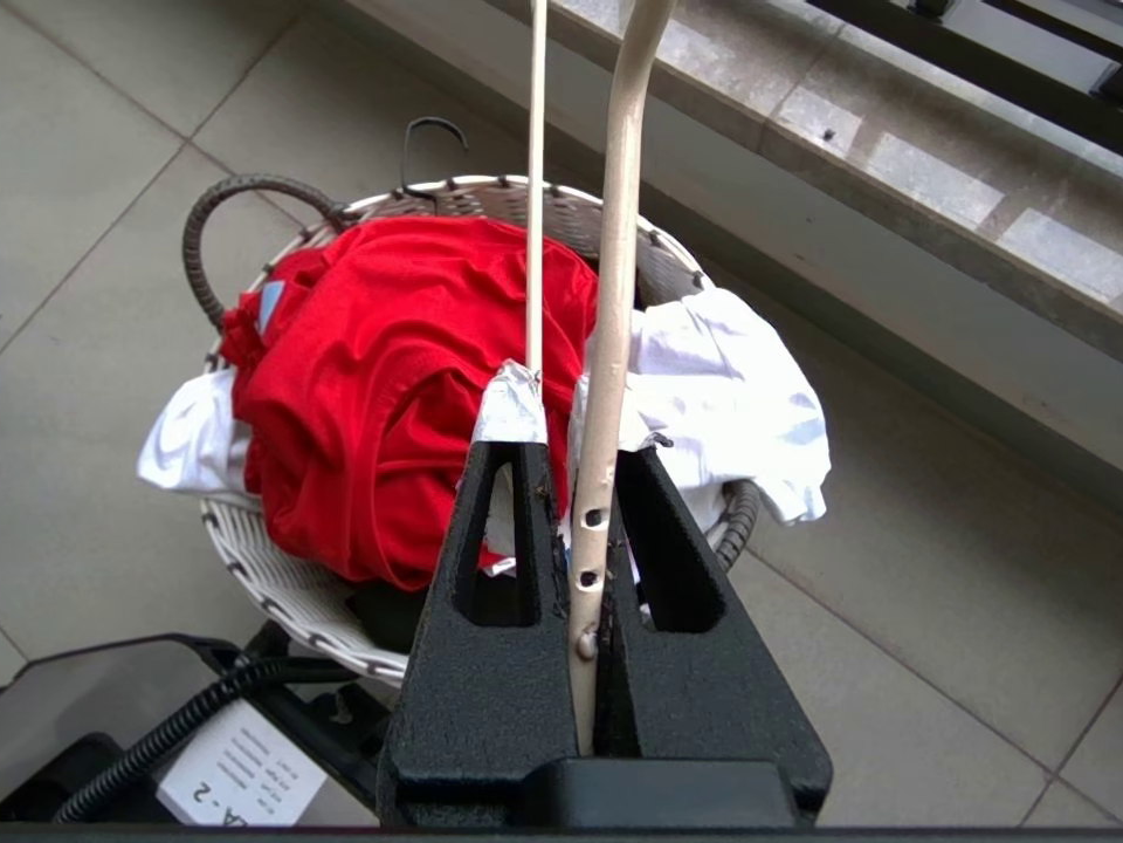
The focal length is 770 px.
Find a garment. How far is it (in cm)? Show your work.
Location: (386, 337)
Edges: (286, 549), (422, 216)
Size in pixels = sqrt((422 - 286)^2 + (549 - 216)^2) = 360 px
Physical size: about 21.6 cm
Depth = focal length * physical size / size in pixels = 770 * 21.6 / 360 = 46.2 cm
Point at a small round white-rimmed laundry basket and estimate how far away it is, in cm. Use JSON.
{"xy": [297, 593], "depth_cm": 52.2}
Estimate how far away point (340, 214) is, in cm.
54.9
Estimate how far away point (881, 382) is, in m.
0.77
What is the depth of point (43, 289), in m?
0.99
